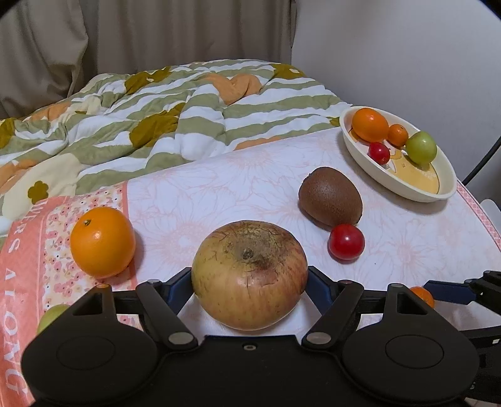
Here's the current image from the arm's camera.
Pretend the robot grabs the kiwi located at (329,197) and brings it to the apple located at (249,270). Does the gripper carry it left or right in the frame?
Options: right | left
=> left
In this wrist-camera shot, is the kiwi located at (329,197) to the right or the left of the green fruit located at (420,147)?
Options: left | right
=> left
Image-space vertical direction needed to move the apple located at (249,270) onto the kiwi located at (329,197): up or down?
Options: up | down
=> up
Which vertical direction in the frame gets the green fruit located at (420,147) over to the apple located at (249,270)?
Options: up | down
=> down
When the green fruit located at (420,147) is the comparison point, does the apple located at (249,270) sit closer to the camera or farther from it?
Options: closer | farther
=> closer
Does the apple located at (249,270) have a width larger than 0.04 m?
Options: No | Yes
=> Yes
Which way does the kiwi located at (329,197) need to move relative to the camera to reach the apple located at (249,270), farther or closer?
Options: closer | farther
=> closer
